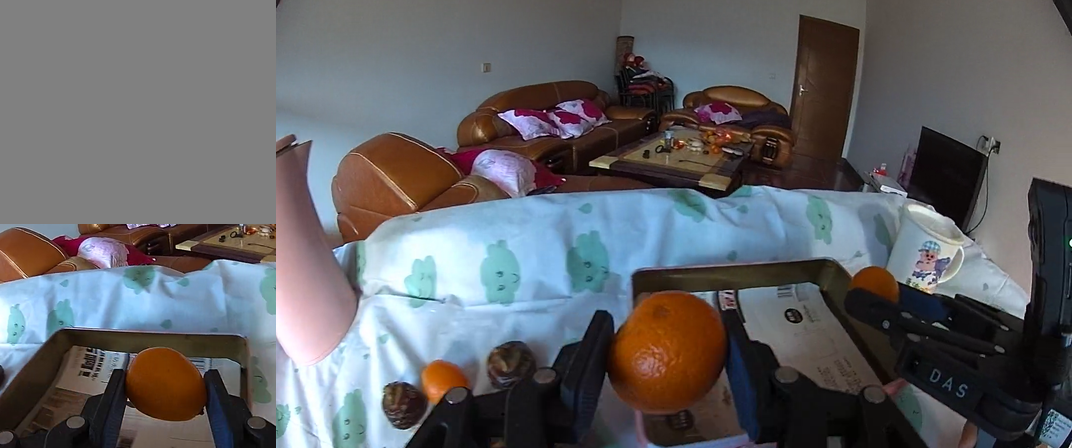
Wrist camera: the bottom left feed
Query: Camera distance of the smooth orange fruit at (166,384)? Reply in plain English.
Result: 10.5 cm.
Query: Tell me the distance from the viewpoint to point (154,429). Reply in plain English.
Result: The depth is 19.1 cm.
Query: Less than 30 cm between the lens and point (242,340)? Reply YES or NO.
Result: YES
